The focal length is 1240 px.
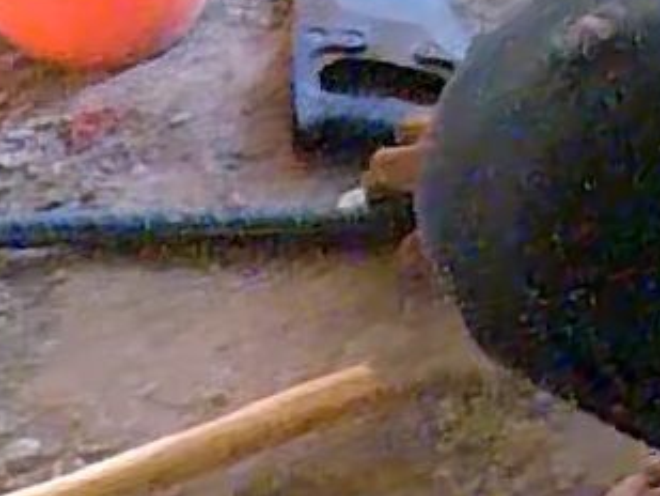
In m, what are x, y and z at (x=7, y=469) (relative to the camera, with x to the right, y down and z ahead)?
(-0.170, 0.116, 0.671)

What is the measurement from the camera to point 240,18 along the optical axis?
883 millimetres

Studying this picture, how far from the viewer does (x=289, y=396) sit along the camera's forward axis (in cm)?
65.8

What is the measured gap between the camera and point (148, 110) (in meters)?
0.816

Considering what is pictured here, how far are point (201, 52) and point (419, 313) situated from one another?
0.272 metres

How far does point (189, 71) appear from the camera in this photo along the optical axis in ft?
2.759

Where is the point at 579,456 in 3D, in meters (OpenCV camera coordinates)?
(0.128, 0.106, 0.658)

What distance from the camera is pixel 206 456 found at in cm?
65.0

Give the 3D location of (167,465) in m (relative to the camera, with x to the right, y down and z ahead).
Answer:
(-0.082, 0.109, 0.645)

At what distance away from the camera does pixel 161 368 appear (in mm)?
703

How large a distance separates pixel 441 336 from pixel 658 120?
0.169 meters

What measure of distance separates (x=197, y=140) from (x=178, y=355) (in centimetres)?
15.7

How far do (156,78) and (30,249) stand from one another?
16.0cm

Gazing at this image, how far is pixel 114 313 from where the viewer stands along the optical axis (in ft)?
2.378

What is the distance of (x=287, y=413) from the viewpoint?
25.90 inches

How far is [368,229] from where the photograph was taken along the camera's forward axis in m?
0.729

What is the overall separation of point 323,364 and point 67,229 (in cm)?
18.6

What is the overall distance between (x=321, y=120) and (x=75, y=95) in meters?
0.176
